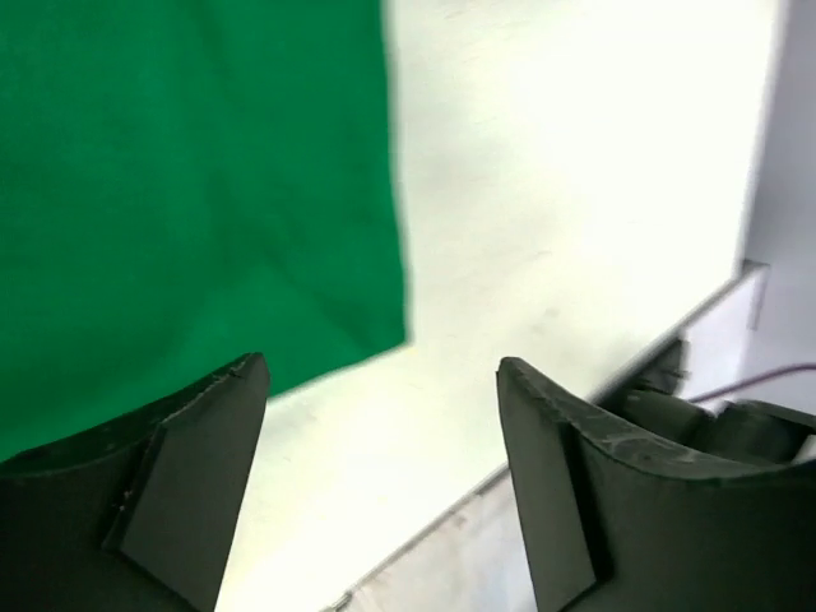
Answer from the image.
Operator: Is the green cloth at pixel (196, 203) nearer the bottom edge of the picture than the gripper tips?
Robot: no
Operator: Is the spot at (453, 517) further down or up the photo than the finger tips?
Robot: down
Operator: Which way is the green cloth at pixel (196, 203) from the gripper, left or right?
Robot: left
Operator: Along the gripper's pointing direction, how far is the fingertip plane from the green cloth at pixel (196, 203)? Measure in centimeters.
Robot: 5.7 centimeters
